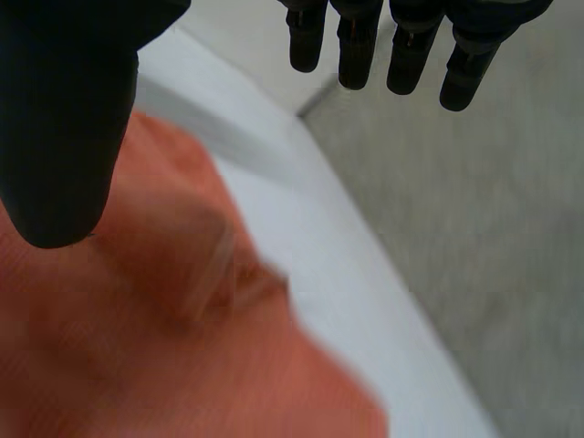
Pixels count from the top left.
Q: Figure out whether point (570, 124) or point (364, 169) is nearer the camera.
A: Point (570, 124), by the look of it.
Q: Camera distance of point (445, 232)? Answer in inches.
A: Somewhere near 25.1 inches.
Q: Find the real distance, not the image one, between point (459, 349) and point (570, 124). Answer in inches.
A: The distance is about 15.6 inches.
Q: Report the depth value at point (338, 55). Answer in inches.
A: The camera is 31.8 inches from point (338, 55).
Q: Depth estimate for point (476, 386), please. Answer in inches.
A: 22.0 inches from the camera.
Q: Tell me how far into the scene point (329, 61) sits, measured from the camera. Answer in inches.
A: Depth: 31.9 inches.
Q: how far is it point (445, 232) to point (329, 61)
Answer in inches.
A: I get 17.9 inches.
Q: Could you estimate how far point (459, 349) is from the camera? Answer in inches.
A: Around 23.0 inches.
